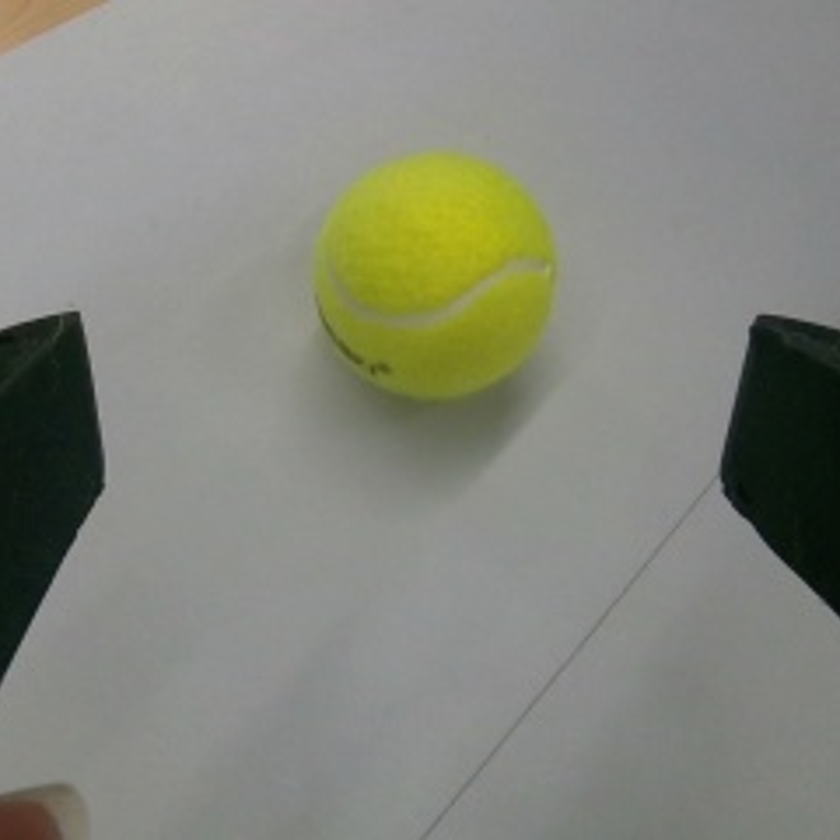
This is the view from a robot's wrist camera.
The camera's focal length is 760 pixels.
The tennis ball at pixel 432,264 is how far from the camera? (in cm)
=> 18.0 centimetres.
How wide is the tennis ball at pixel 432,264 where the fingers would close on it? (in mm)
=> 61 millimetres.
